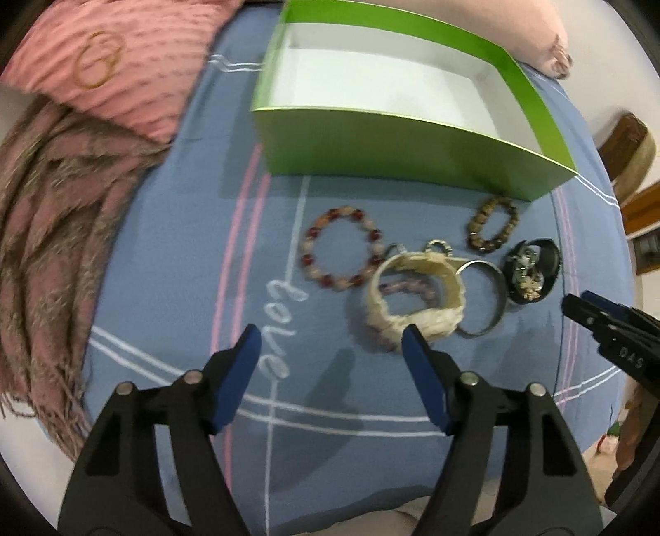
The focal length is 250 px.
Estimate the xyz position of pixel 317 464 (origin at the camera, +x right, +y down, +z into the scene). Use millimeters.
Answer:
(-10, 149, 144)

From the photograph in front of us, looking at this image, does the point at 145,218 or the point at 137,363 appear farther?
the point at 145,218

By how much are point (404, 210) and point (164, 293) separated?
196 millimetres

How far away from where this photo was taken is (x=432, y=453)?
0.496 feet

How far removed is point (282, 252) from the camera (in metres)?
0.175

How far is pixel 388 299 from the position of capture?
0.175m

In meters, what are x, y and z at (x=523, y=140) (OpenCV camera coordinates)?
(0.222, -0.141, 0.203)

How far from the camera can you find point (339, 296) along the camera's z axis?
0.566 ft

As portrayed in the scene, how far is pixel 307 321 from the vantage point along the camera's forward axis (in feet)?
0.549

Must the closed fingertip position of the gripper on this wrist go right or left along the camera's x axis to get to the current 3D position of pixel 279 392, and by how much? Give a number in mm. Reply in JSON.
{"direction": "left", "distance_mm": 34}

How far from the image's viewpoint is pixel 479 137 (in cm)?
12.9

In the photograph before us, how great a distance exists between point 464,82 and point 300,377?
38.6 centimetres

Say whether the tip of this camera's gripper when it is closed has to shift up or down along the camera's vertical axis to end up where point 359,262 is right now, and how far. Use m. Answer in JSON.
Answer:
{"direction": "up", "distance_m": 0.035}

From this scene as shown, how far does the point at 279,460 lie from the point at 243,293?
12.9 centimetres

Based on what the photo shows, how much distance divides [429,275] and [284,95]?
20.9cm

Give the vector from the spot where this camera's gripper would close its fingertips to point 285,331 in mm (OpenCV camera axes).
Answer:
(-30, 11, 34)

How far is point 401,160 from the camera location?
16.7 cm

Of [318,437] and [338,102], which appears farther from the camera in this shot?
[338,102]

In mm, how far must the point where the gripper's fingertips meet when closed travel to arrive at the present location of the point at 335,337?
39

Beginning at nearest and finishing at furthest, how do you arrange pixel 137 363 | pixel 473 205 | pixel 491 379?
pixel 137 363, pixel 491 379, pixel 473 205

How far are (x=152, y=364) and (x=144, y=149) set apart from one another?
0.592 feet

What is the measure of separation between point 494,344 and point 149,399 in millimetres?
232

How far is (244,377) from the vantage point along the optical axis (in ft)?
0.291

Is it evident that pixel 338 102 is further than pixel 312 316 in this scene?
Yes

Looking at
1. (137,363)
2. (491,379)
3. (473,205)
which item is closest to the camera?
(137,363)

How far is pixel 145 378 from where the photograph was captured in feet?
0.474

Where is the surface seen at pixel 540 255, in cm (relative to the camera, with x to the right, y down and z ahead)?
(20.5, -0.7, 18.4)
